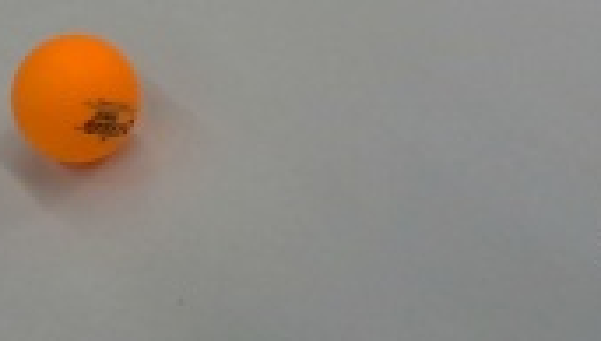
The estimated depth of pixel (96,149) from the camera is 0.23 m.
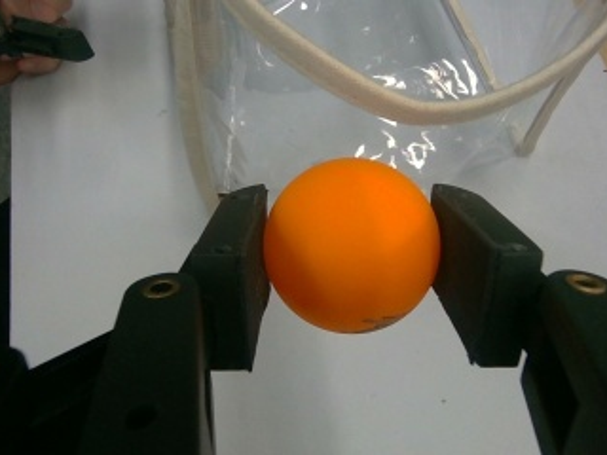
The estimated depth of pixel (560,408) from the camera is 0.06 m.
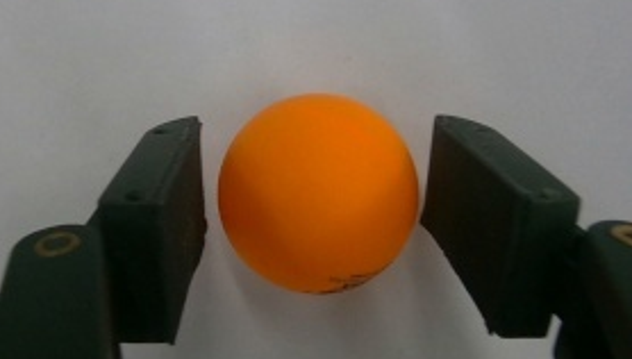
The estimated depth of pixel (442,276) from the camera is 0.12 m.
